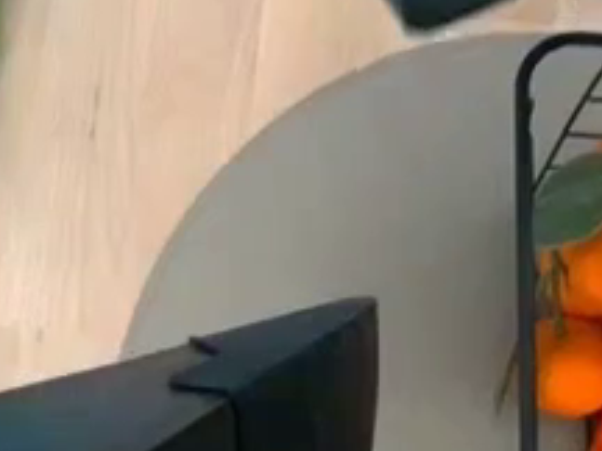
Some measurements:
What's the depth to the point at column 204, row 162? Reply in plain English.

The point at column 204, row 162 sits 41.2 cm from the camera.

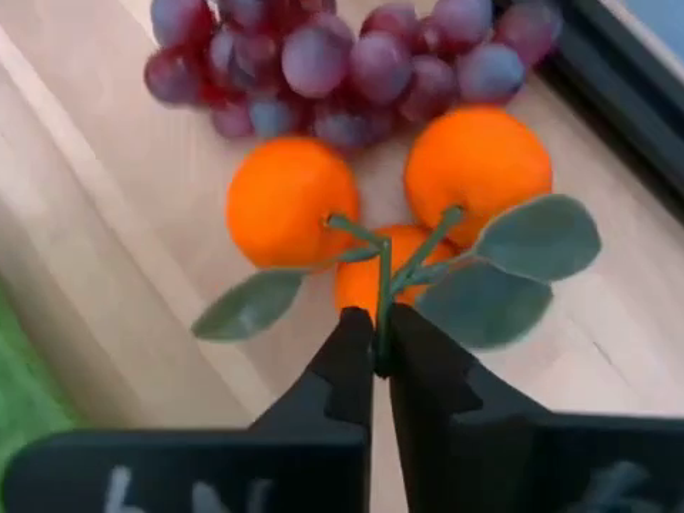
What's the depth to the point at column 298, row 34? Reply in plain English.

The point at column 298, row 34 sits 12.0 cm from the camera.

